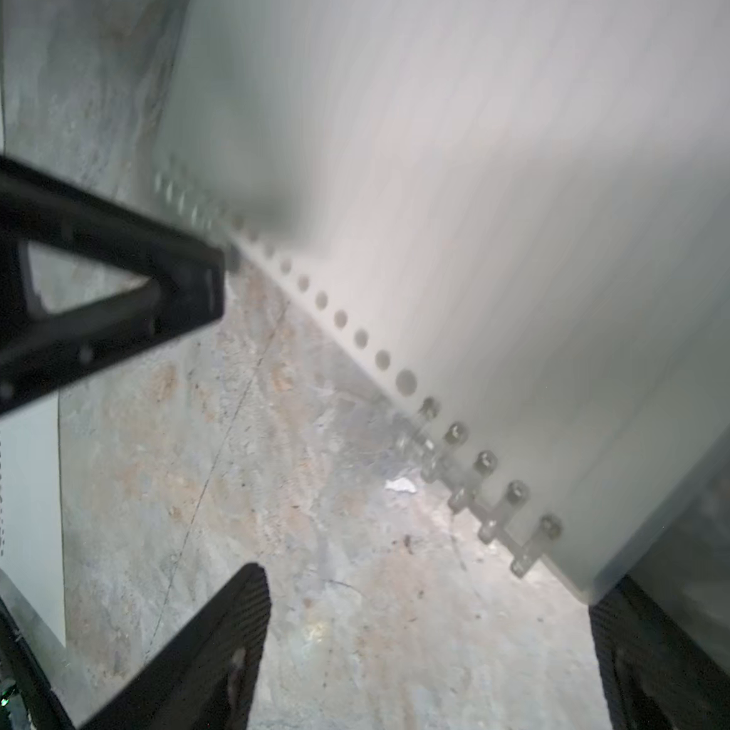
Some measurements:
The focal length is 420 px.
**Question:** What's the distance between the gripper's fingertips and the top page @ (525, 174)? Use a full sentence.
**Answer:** The separation between the fingertips and the top page @ (525, 174) measures 9.1 cm.

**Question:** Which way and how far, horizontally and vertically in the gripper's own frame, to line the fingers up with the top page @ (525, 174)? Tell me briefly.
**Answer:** You'd move 2.3 cm right and 7.8 cm up.

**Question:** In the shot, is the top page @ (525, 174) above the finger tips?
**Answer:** Yes.

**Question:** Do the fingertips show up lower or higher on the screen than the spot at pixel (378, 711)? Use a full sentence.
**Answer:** In the image, the fingertips appear higher than the spot at pixel (378, 711).

